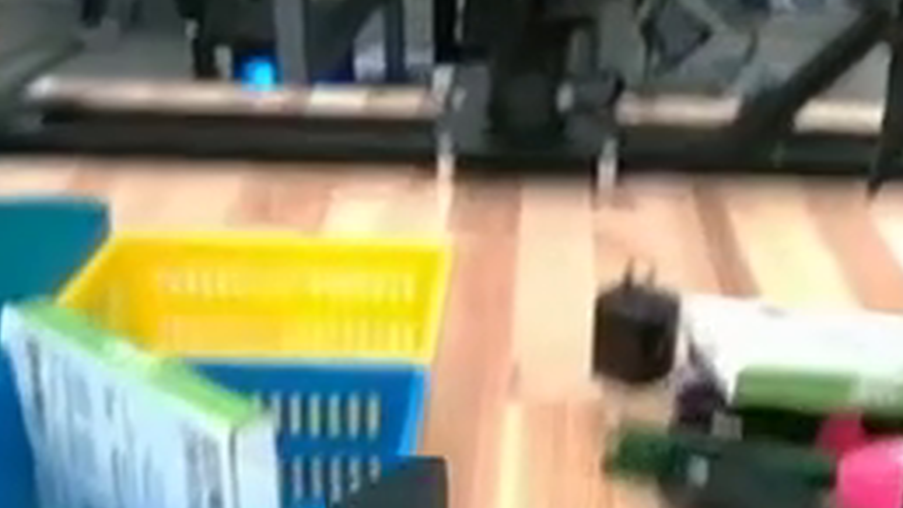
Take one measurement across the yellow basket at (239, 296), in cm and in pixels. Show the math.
True span ≈ 15.6 cm
Edges: (64, 291), (442, 301)
Apparent span = √((442 − 64)² + (301 − 291)²) = 378 px
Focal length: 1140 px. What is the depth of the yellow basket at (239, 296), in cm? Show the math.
Depth = focal length × true span / apparent span = 1140 × 15.6 / 378 = 47.0 cm
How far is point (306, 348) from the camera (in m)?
0.526
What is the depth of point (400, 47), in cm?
342.1
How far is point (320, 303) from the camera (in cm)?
52.0
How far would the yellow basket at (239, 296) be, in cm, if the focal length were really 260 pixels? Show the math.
Depth = focal length × true span / apparent span = 260 × 15.6 / 378 = 10.7 cm
